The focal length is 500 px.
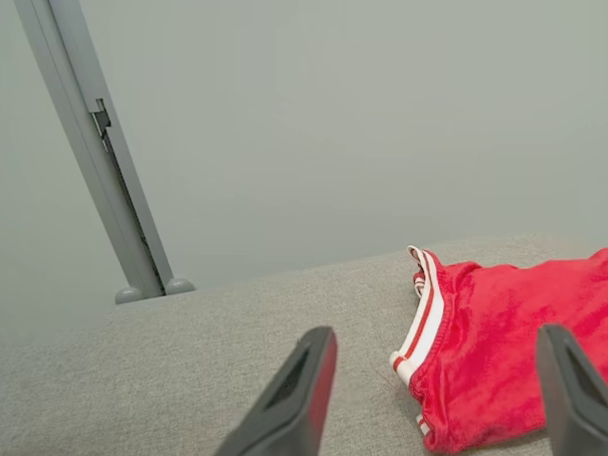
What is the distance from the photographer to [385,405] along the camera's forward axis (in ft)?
0.889

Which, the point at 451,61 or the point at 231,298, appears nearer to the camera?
the point at 231,298

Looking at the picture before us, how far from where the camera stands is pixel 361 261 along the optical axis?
47.1 centimetres

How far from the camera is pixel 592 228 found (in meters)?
0.865

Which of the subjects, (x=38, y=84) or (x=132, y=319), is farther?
(x=38, y=84)

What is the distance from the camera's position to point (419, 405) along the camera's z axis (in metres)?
0.265

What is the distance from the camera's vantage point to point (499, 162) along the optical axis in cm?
81.1

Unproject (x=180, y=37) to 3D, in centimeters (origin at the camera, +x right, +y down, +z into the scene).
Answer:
(-15.3, -24.2, 73.0)

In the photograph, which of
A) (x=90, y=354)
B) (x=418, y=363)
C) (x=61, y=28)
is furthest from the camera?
(x=61, y=28)

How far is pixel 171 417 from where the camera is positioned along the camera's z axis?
29.9 centimetres

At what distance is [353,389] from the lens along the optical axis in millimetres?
291

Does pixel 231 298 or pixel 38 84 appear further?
pixel 38 84

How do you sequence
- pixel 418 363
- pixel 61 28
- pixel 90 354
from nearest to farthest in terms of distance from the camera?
pixel 418 363, pixel 90 354, pixel 61 28

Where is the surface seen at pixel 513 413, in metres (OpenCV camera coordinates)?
(0.102, 0.092, 0.224)

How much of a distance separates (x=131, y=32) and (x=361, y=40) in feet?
0.965

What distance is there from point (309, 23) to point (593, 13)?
446mm

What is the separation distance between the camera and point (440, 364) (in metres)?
0.260

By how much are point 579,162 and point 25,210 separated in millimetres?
863

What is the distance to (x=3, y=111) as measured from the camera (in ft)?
2.460

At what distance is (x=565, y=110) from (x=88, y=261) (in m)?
0.787

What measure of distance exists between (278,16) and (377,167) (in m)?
0.244

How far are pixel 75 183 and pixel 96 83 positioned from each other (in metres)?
0.140

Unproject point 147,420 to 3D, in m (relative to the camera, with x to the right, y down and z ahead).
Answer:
(-0.090, 0.112, 0.302)
